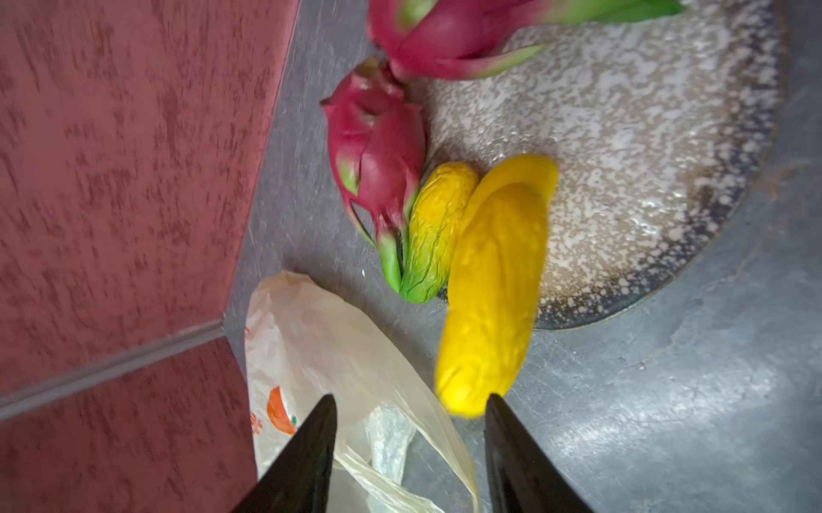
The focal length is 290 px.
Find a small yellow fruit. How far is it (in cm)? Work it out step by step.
Position in the image: (441, 204)
Edge pixels: (412, 301), (455, 162)
Span in the image = √((455 − 412)² + (301 − 162)²) = 145 px
True span ≈ 11.9 cm
Distance from the camera = focal length × true span ÷ span in the image = 290 × 11.9 ÷ 145 = 23.8 cm
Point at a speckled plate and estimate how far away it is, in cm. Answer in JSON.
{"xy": [649, 102], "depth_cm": 16.7}
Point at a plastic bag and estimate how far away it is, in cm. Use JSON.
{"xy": [318, 349], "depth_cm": 32.6}
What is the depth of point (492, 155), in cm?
23.3
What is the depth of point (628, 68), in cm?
17.0
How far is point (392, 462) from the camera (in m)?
0.355
